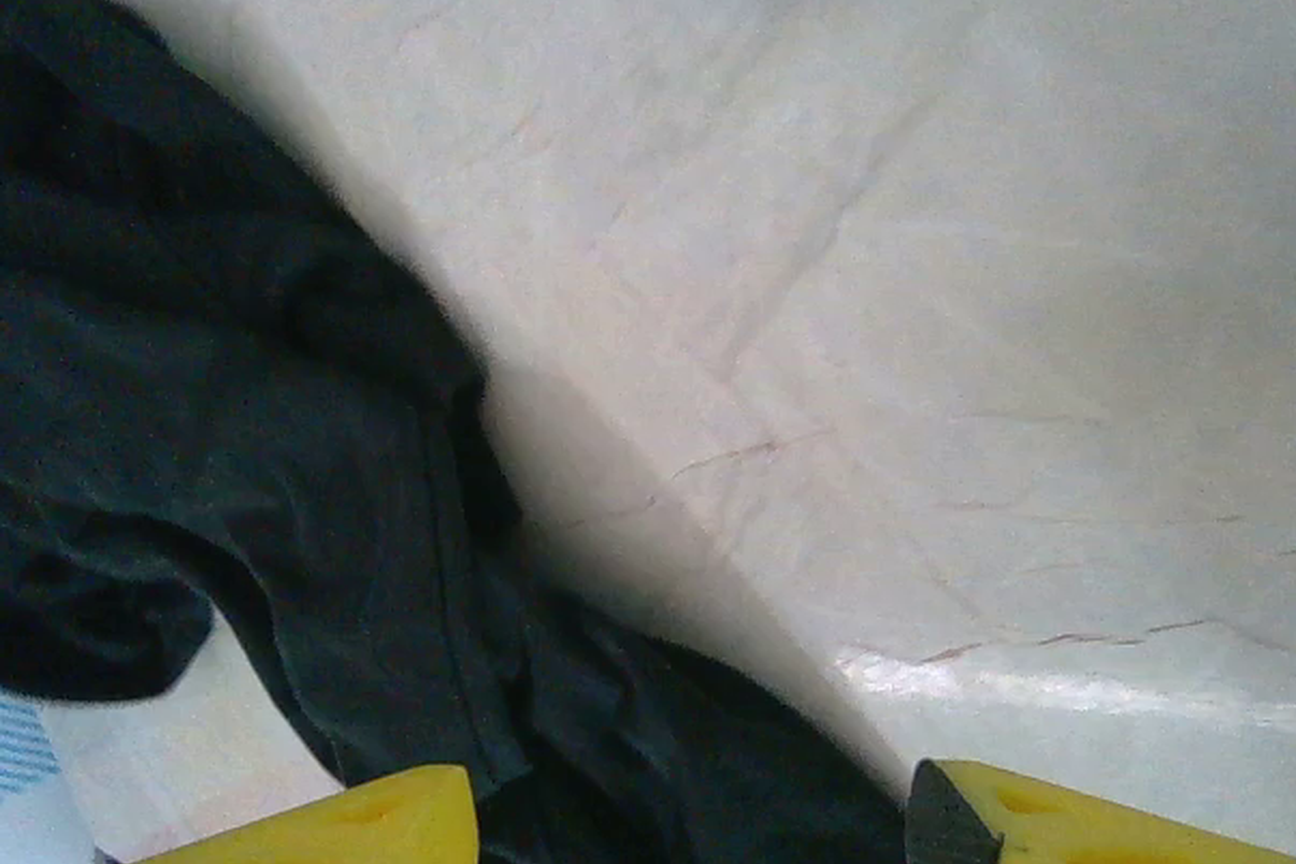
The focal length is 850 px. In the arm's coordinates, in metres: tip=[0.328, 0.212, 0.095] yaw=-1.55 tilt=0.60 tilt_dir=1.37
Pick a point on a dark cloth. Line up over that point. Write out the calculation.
Dark cloth: at (241, 430)
Going straight down, the gripper lands at: (938, 550)
Error right in the image ≈ -0.156 m
Error up in the image ≈ 0.013 m
Image right, in the arm's axes = (cos(yaw), sin(yaw)) = (cos(-1.55), sin(-1.55)) = (0.021, -1.000)
Image up, in the arm's axes = (-sin(yaw), cos(yaw)) = (1.000, 0.021)
Move = error right × image right + error up × image up = -0.156 × (0.021, -1.000) + 0.013 × (1.000, 0.021) = (0.010, 0.156) m
New position = tip + move = (0.328, 0.212) + (0.010, 0.156) = (0.338, 0.368) m
Distance to move = √(0.010² + 0.156²) = 0.156 m
Lined up already (within 0.02 m)? 0.156 ≥ 0.02, so no
